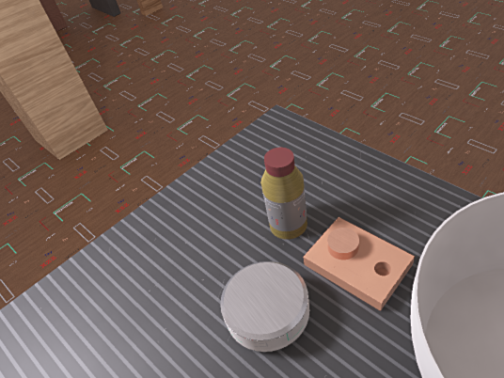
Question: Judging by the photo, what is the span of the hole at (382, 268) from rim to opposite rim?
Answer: 1.7 centimetres.

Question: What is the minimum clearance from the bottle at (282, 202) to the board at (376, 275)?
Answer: 2.7 centimetres.

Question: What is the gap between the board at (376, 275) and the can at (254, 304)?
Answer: 2.5 centimetres.

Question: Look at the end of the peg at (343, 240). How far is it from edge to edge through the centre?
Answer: 3.4 centimetres.

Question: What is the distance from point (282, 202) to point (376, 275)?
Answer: 12.2 centimetres.

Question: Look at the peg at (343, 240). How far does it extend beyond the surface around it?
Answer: 1.2 centimetres.

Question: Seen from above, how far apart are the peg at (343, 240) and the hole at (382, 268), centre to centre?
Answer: 4.8 centimetres.

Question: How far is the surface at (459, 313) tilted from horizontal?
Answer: 0°.

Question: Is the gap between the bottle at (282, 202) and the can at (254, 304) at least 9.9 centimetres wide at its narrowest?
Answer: No.

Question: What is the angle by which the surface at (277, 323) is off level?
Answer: 1°.

